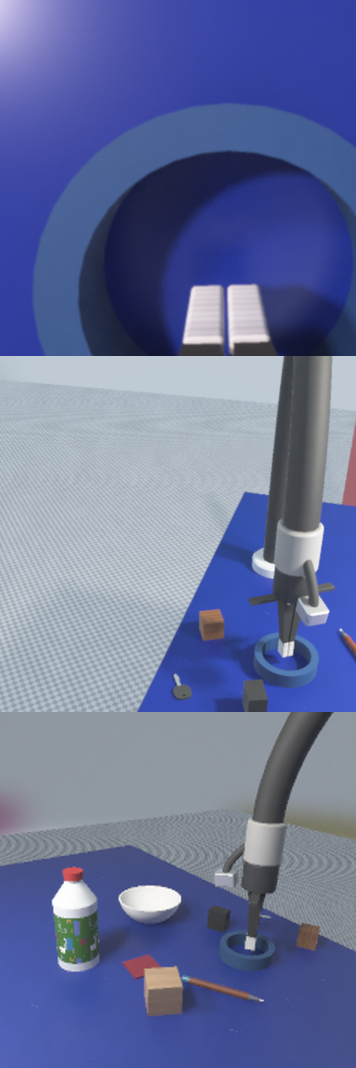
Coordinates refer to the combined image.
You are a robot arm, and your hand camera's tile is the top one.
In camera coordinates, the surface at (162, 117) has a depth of 10.7 cm.
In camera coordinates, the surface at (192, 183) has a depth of 13.3 cm.
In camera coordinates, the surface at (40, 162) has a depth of 13.6 cm.
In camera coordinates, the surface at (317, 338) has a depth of 13.6 cm.
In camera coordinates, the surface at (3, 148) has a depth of 13.7 cm.
